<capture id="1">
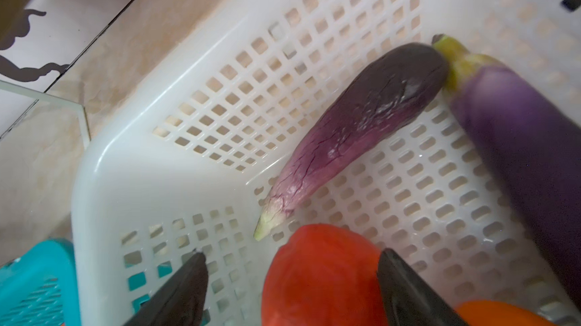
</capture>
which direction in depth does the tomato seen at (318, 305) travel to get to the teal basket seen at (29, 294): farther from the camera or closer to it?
Farther

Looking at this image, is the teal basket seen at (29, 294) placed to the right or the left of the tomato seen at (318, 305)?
Left

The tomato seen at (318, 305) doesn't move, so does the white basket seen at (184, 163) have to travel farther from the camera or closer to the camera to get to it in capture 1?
Closer

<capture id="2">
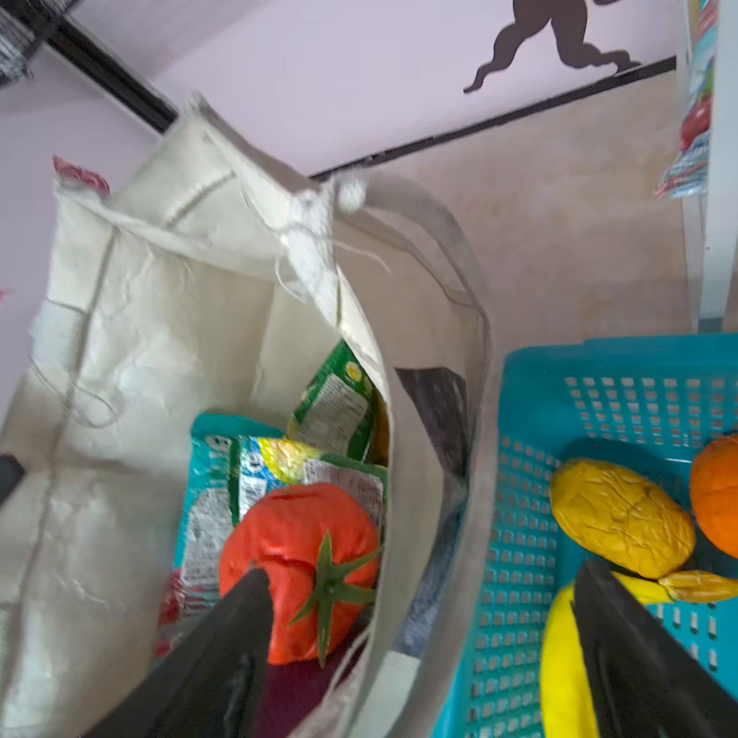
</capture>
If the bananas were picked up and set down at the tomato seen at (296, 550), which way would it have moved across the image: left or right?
Left

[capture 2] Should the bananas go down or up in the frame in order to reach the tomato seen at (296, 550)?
Up

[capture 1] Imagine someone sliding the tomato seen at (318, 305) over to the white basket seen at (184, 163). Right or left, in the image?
Left

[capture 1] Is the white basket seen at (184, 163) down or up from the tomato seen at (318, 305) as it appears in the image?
Up

